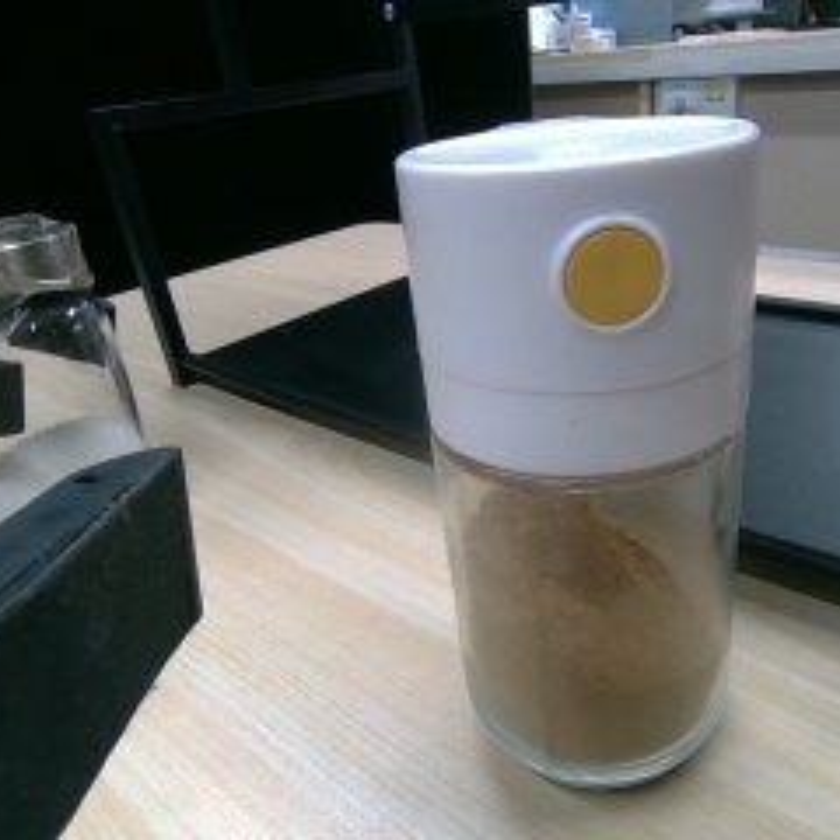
Ignore everything else; how wide is the yellow button? Measure in inches.

Around 0.6 inches.

what is distance between the spice shaker at <575, 218> and the yellow button at <617, 267>
Measure in inches.

Around 0.4 inches.

Find the distance between the yellow button and the camera. Measure in inches.

Around 4.6 inches.

